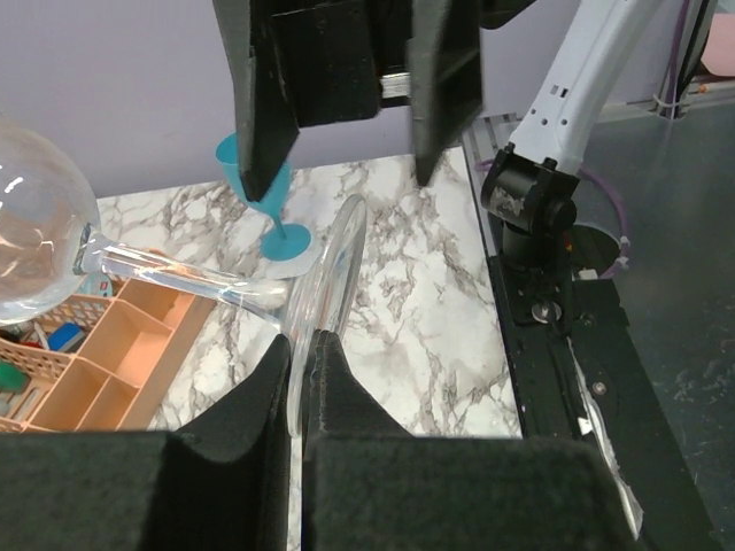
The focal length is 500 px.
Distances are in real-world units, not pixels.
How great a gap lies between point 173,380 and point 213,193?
0.362 meters

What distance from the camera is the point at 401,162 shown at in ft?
2.610

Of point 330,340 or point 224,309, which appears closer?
point 330,340

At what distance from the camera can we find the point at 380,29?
0.688 feet

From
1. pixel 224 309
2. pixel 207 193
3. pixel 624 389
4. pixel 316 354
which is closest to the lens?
pixel 316 354

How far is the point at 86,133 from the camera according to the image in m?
0.829

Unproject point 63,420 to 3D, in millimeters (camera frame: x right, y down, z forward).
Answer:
(-319, 153, 493)

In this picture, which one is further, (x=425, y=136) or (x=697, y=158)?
(x=697, y=158)

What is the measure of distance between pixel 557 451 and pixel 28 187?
0.179 meters

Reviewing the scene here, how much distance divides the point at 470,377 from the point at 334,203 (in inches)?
13.66

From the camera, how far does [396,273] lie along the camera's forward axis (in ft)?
2.089

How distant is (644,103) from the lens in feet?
2.589

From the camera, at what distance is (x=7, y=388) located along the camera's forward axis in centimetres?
57.8

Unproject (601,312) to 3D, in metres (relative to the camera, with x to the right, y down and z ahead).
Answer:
(0.249, 0.040, 0.550)

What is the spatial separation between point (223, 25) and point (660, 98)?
30.82 inches

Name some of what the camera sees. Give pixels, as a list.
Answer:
- blue stemmed glass (285, 243)

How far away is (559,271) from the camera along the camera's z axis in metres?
0.582

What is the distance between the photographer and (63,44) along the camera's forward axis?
2.343 feet
